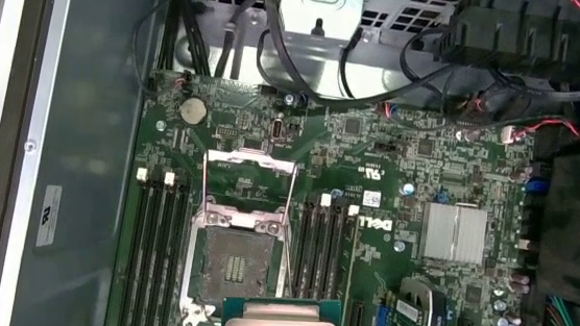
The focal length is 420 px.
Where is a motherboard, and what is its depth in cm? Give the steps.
Location: (265, 193)
Edges: (121, 228), (517, 261)
Span in pixels = √((517 − 121)² + (261 − 228)²) = 397 px
Real span ≈ 30.4 cm
Distance = focal length × real span ÷ span in pixels = 420 × 30.4 ÷ 397 = 32.2 cm
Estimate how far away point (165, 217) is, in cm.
31.3
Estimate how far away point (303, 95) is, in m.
0.316
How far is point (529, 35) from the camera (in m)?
0.248
